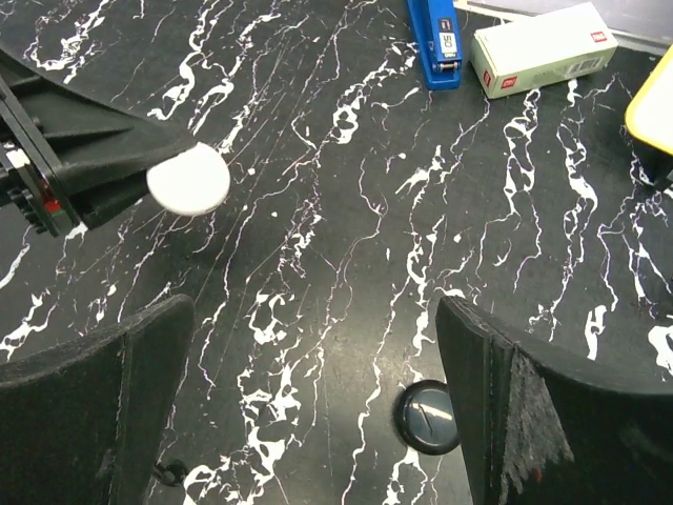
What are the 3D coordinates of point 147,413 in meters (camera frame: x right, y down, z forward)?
(-0.050, 0.042, 0.109)

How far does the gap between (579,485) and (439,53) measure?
1.233ft

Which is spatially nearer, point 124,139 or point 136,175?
point 124,139

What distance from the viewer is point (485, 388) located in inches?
4.07

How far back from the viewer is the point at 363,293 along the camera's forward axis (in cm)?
33.0

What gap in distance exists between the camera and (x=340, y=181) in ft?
1.20

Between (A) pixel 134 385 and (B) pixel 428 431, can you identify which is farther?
(B) pixel 428 431

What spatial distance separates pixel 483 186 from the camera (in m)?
0.36

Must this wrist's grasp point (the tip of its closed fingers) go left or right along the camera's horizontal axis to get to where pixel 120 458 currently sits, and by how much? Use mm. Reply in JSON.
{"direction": "left", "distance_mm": 42}

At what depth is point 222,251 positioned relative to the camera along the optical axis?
34.6 cm

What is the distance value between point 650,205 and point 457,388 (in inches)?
13.08

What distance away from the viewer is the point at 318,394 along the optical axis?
30.5 cm

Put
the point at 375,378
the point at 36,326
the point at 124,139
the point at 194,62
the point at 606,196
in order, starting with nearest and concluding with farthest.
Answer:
the point at 124,139 → the point at 375,378 → the point at 36,326 → the point at 606,196 → the point at 194,62

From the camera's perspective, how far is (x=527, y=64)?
0.36 metres

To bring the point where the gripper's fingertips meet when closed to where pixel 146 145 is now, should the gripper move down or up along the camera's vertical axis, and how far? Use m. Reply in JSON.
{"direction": "up", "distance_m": 0.081}

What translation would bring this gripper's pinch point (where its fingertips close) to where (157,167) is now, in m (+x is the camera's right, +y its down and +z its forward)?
(-0.100, -0.070, 0.097)

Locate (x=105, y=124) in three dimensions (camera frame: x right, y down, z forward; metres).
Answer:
(-0.131, -0.075, 0.232)

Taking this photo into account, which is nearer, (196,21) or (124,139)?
(124,139)

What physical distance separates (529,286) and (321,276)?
0.17 metres

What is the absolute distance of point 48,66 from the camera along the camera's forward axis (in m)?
0.42

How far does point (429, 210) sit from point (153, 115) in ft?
0.91

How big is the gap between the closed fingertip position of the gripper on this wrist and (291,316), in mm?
181

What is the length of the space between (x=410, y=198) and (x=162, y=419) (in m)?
0.28

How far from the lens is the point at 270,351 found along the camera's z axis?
31.6cm

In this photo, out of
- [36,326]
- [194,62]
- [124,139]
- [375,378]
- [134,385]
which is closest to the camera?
[134,385]

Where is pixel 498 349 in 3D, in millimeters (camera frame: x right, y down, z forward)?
(37, 22, 95)

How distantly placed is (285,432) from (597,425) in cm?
26.7
